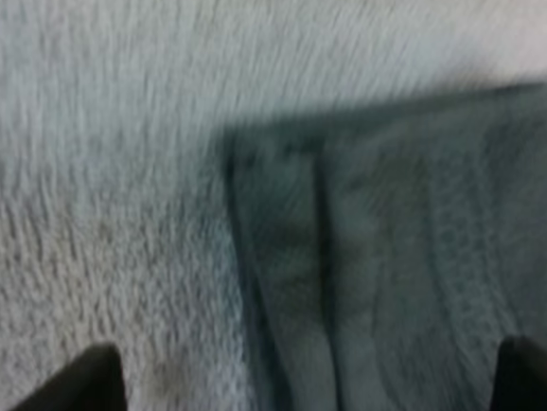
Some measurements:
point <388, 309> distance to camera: 7.9 inches
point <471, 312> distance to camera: 9.0 inches
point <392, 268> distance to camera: 7.8 inches
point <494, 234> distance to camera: 9.3 inches
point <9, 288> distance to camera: 5.0 inches
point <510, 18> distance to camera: 9.2 inches
